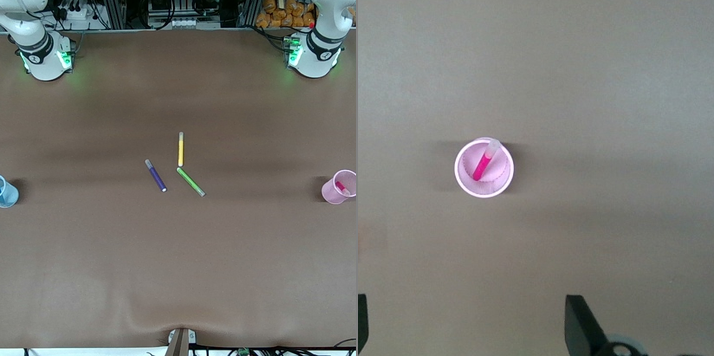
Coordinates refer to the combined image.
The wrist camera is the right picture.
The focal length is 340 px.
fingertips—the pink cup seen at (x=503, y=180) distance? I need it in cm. The gap between the jaw tips and the pink cup seen at (x=503, y=180) is about 40.1 cm.
